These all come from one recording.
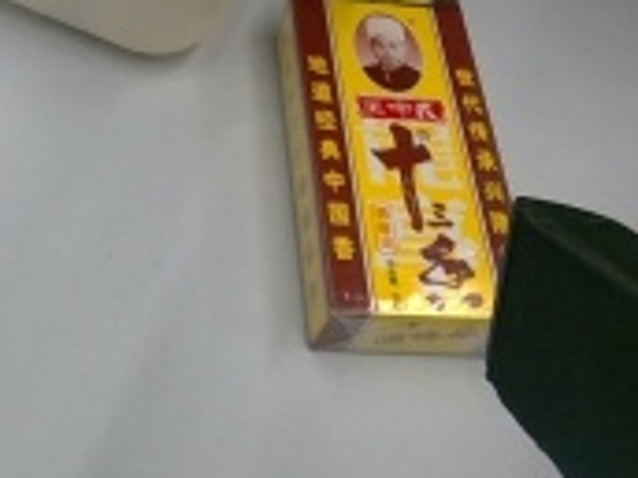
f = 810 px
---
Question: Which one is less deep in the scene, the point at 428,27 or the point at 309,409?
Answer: The point at 309,409.

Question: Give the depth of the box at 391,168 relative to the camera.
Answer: Approximately 9.4 in.

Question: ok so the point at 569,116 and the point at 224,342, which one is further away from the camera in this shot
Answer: The point at 569,116.

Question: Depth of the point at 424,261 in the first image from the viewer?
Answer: Approximately 8.9 in.

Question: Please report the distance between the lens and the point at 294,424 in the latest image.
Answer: Approximately 8.4 in.

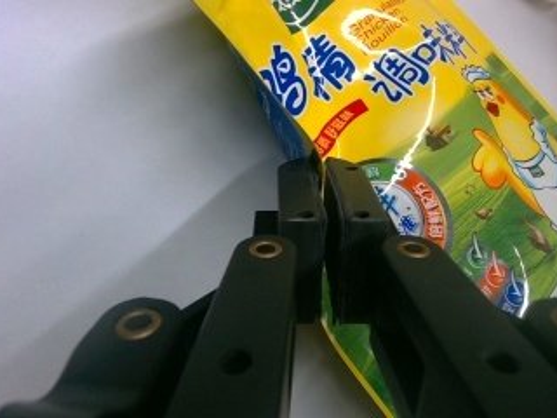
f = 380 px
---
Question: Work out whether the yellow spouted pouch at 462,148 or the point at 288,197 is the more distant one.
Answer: The yellow spouted pouch at 462,148.

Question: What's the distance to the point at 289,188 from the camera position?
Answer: Approximately 3.6 in.

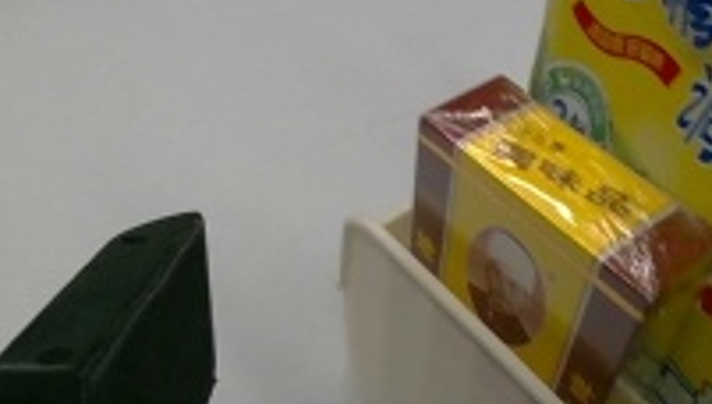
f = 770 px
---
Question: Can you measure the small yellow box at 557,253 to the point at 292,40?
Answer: Approximately 11.0 in.

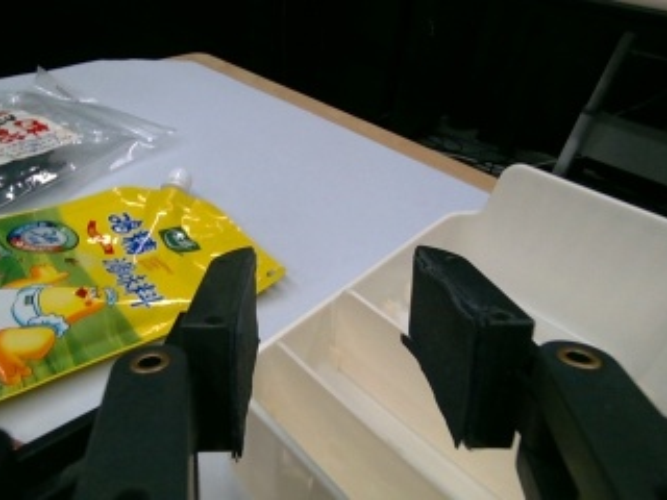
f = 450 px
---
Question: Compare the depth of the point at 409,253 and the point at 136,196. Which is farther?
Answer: The point at 136,196.

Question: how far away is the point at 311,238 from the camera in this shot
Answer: Approximately 14.0 in.

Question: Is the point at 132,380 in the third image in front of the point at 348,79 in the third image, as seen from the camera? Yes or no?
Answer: Yes.

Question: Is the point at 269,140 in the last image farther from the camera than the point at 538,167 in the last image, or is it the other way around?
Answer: The point at 538,167 in the last image.

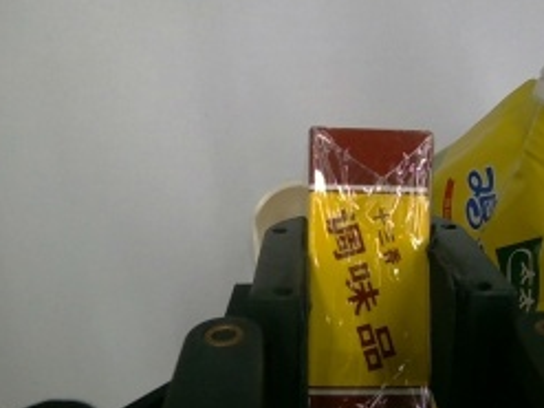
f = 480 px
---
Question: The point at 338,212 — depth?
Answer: Approximately 3.6 in.

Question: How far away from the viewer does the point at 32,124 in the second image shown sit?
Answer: Approximately 4.0 in.

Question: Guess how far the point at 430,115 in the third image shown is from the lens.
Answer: Approximately 6.1 in.

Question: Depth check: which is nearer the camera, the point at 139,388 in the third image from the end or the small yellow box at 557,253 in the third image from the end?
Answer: The point at 139,388 in the third image from the end.

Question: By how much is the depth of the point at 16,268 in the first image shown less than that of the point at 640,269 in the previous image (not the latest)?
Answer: 1.9 in.

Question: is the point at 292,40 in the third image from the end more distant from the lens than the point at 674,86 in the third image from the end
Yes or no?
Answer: Yes.

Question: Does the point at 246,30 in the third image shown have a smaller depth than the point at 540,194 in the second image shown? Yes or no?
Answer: No.

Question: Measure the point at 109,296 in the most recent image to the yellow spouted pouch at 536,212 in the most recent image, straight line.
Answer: Approximately 9.4 in.

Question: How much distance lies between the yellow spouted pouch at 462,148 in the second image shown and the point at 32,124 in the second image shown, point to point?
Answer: Approximately 5.0 in.

